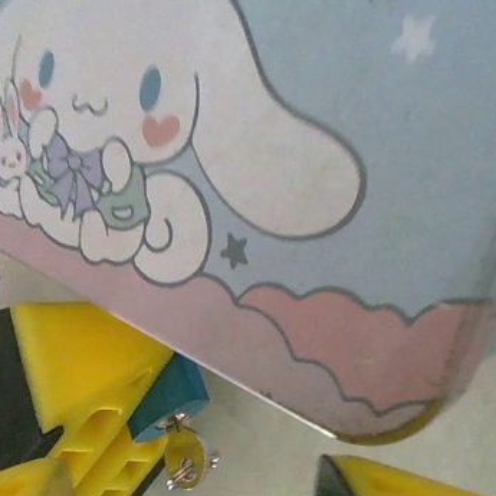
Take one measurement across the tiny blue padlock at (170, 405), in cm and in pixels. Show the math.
Physical size ≈ 1.2 cm
Opposite edges: (149, 391), (187, 417)
Apparent size = √((187 - 149)² + (417 - 391)²) = 46 px
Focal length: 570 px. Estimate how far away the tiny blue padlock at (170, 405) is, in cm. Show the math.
Depth = focal length × physical size / apparent size = 570 × 1.2 / 46 = 14.9 cm
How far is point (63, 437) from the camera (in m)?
0.129
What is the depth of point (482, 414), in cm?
14.0
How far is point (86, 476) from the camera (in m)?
0.151
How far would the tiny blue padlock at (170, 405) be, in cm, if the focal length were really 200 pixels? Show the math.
Depth = focal length × physical size / apparent size = 200 × 1.2 / 46 = 5.2 cm
